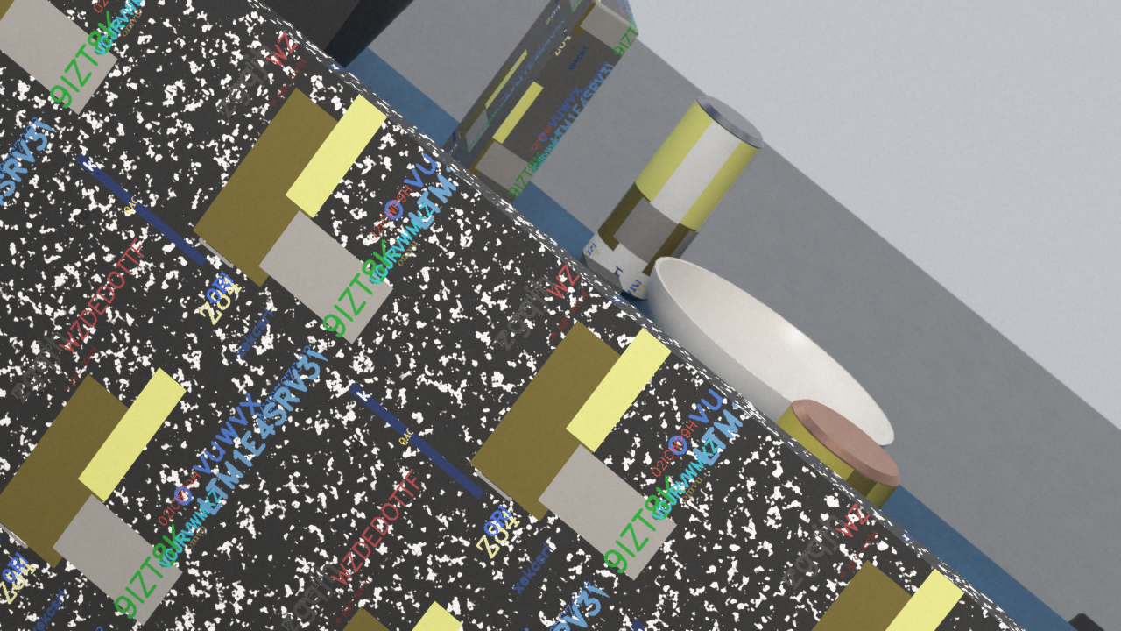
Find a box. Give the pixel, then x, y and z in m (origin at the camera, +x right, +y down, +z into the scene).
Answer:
(541, 91), at (-0.011, -0.134, 2.685)

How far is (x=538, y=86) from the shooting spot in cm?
268.4

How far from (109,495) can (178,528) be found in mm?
36

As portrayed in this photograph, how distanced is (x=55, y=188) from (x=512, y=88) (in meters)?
0.729

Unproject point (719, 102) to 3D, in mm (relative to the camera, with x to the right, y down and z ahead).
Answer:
(102, -138, 2893)

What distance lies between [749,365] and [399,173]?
94.4 cm

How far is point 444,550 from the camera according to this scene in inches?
77.96

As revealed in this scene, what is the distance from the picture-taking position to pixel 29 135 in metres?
2.022

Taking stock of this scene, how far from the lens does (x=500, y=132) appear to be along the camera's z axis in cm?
269.2

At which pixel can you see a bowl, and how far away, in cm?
[755,346], 290.1 cm

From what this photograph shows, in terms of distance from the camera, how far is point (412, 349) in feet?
6.489

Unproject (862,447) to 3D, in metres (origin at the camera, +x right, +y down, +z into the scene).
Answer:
(0.165, 0.072, 2.458)

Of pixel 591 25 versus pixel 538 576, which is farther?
pixel 591 25

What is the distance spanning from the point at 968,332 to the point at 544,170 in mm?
1141

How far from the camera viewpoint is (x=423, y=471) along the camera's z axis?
1.980 m

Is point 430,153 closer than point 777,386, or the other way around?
point 430,153

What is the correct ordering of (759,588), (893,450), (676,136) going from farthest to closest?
1. (893,450)
2. (676,136)
3. (759,588)

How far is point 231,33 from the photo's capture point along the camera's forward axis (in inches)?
78.39

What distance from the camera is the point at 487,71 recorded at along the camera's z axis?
20.956ft
